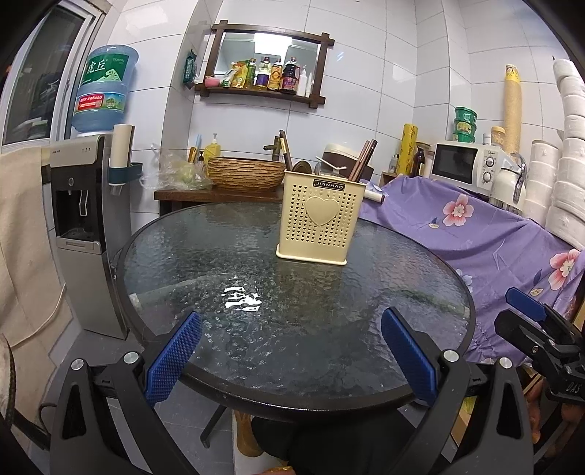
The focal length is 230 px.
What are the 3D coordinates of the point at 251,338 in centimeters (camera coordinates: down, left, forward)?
(9.9, 4.3, 22.4)

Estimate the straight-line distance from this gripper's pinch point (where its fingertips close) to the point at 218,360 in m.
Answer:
0.116

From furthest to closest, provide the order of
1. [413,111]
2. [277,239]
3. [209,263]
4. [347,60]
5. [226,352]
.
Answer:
[413,111] > [347,60] > [277,239] > [209,263] > [226,352]

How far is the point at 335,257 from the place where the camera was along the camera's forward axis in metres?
0.412

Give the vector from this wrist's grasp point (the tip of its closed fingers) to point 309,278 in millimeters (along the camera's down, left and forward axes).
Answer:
(18, -28, 230)

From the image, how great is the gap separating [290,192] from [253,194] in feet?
1.945

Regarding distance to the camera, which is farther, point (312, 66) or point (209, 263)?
point (312, 66)

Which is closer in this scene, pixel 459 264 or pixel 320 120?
pixel 459 264

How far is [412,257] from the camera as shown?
520mm

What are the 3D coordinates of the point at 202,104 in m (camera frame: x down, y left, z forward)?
(-0.850, 0.537, 1.079)

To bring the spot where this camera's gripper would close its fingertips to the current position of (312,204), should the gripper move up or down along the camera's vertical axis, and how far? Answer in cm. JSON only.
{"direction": "up", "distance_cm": 10.4}

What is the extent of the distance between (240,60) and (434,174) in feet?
4.432

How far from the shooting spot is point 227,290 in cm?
29.5

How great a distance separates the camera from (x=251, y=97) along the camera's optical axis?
1.114 m

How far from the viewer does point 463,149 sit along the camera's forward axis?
0.803m

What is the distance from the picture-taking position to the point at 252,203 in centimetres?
80.5

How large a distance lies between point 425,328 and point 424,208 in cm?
87.3

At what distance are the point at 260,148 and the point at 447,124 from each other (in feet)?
3.873

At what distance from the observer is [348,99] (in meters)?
1.195

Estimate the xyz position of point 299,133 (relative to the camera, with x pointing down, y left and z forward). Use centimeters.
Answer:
(-68.4, -4.9, 125.2)

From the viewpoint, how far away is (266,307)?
27.7 centimetres

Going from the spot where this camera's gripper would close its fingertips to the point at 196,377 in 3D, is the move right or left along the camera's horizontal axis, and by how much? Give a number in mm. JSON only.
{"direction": "left", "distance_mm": 82}

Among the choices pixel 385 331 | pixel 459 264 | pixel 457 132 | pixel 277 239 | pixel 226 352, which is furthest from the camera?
pixel 457 132

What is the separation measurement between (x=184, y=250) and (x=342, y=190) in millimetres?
304

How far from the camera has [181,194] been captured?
84.9 cm

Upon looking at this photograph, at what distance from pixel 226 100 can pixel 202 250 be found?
45.15 inches

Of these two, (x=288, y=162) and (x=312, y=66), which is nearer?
(x=288, y=162)
